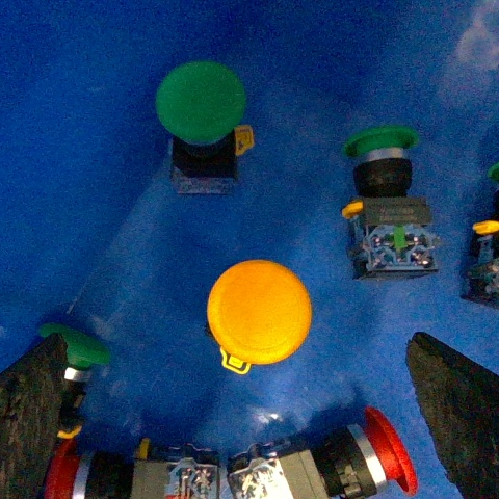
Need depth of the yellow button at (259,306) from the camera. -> around 15.4 centimetres
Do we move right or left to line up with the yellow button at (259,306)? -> right
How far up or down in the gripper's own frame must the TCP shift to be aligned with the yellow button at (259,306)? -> down: 2.4 centimetres
